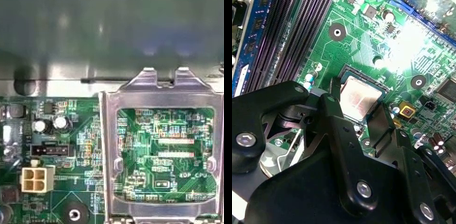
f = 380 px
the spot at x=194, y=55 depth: 12.7 cm
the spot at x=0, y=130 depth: 16.7 cm
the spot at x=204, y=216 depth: 15.3 cm
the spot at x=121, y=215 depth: 15.6 cm
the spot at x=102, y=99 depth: 14.0 cm
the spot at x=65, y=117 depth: 15.8 cm
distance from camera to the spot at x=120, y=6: 8.6 cm
